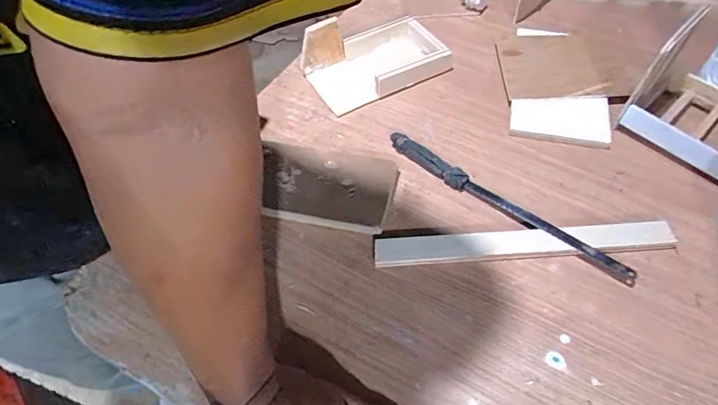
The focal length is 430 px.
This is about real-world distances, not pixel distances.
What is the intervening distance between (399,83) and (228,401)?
0.435 m

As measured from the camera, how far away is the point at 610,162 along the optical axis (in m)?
0.504

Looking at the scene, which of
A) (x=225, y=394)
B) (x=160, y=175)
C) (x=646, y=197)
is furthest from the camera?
(x=646, y=197)

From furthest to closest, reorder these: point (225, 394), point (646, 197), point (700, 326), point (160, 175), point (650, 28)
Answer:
point (650, 28) > point (646, 197) > point (700, 326) > point (225, 394) > point (160, 175)

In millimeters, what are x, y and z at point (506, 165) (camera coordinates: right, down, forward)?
(180, -45, 513)

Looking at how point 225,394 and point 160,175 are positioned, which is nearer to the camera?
point 160,175

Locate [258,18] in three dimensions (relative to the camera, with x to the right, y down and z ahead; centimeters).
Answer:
(-4.2, -7.7, 18.8)

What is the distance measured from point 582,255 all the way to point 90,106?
43.4cm

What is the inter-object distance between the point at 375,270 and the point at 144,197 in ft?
0.901

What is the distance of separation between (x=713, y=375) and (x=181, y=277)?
45.1 centimetres

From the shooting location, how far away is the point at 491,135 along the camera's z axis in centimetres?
54.1

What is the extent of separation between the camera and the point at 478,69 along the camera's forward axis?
2.026 feet

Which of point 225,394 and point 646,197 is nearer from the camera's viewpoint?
point 225,394

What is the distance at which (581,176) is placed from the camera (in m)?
0.505

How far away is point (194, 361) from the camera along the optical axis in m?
0.305

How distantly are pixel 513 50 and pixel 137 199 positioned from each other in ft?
1.833

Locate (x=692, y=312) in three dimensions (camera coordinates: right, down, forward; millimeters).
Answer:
(328, 108, 396)

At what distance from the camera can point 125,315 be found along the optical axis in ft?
1.443

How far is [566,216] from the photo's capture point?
473mm

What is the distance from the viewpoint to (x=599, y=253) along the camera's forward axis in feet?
1.391

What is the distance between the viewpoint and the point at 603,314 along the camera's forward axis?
16.05 inches

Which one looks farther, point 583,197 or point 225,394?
point 583,197

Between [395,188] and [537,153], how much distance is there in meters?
0.181
